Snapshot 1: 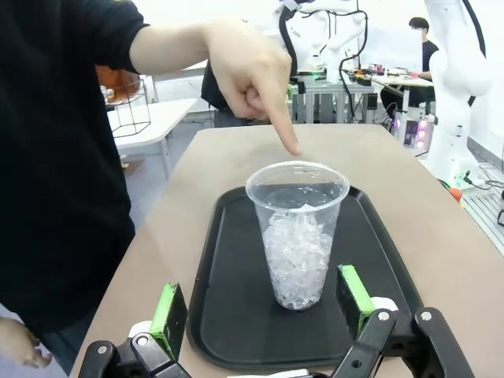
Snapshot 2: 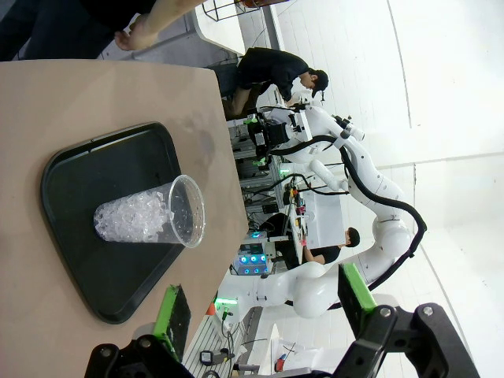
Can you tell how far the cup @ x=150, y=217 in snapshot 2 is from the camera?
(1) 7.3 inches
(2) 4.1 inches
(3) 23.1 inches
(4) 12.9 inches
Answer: 4
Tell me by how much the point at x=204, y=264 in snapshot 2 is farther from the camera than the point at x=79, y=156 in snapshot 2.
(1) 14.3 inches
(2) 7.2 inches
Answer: 1
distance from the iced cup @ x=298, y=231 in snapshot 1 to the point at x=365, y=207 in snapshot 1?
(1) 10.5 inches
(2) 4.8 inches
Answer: 1
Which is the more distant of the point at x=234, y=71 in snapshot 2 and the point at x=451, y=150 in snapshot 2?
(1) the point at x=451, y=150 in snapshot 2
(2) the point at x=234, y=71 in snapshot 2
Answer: 1
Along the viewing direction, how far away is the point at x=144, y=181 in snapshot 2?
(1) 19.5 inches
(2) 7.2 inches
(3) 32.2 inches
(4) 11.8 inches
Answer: 1
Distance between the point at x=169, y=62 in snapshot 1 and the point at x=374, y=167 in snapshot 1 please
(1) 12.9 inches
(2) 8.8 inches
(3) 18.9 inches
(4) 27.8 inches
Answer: 3
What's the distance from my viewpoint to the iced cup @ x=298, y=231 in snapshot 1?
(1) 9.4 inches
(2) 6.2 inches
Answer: 1
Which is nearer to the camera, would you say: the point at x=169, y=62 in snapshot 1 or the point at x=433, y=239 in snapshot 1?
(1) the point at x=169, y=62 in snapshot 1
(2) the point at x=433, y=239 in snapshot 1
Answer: 1
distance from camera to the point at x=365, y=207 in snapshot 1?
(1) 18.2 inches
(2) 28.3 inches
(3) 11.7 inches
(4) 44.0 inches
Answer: 1
